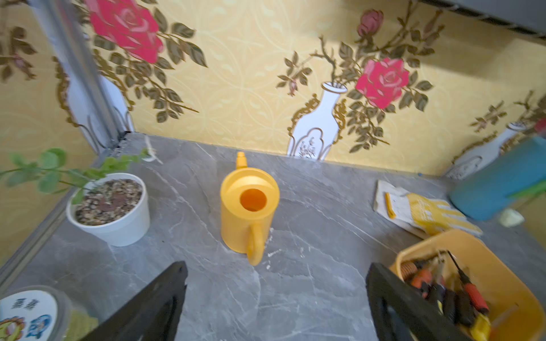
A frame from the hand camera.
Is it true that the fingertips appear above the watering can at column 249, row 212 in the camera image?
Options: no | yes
no
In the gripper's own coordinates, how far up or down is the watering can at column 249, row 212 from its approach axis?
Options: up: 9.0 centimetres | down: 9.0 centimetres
down: 9.0 centimetres
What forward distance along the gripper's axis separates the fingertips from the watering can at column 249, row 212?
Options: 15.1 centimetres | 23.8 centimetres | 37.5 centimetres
15.1 centimetres
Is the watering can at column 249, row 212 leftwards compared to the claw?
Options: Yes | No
Yes
